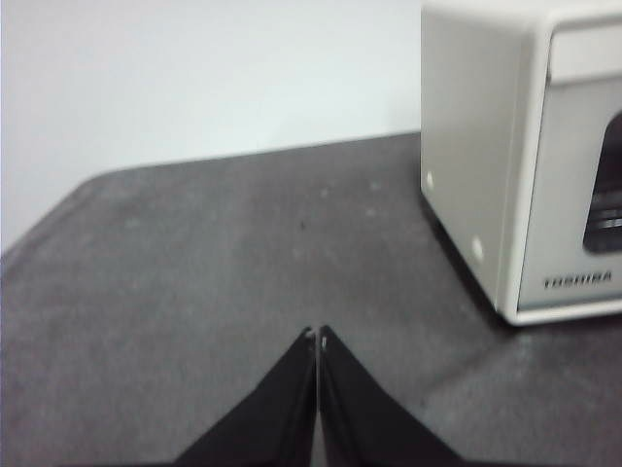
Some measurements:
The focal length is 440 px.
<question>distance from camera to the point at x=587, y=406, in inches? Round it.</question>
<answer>10 in</answer>
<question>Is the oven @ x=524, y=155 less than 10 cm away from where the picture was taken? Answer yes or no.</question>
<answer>no</answer>
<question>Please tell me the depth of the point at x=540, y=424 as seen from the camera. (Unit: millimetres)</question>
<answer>242 mm</answer>
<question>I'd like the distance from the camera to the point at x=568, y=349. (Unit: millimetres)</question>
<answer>286 mm</answer>
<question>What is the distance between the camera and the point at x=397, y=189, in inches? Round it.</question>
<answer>21 in</answer>
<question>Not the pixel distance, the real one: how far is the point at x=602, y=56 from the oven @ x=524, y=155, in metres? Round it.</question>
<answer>0.05 m</answer>
